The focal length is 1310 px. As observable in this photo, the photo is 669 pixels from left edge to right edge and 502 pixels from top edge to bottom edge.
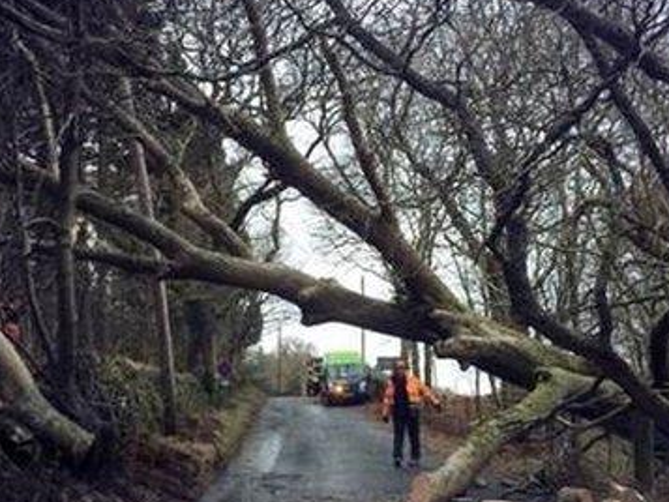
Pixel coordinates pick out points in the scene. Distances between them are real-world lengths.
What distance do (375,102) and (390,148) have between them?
3.37ft

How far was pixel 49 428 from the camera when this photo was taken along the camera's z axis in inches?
523

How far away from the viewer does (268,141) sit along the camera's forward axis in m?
16.7

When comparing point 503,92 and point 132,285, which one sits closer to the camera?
point 503,92

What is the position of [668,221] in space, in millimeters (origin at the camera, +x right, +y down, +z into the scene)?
(4190, -365, 16460)

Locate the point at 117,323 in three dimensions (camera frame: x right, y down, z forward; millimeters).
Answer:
(-5404, 1795, 32643)

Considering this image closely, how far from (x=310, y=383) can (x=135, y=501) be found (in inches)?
2282

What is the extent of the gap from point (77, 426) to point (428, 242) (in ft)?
40.2

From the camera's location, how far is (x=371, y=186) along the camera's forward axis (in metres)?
17.3

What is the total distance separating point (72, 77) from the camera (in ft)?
46.9

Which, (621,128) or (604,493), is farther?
(621,128)

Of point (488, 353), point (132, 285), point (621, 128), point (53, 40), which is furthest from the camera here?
point (132, 285)

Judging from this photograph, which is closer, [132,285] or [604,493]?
[604,493]

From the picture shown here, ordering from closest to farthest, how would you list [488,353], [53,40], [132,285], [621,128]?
[53,40] < [488,353] < [621,128] < [132,285]

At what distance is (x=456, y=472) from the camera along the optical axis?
15.2 metres

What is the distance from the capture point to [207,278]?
1679 centimetres

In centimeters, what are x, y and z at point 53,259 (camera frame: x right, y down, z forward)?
(-382, 12, 1787)

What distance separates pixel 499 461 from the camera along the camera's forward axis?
23.6 m

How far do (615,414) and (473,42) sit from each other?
5448 millimetres

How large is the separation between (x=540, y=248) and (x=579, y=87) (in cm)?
601

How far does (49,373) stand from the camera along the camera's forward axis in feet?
50.5

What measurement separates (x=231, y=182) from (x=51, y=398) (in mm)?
11327

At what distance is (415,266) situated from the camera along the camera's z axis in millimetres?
17085
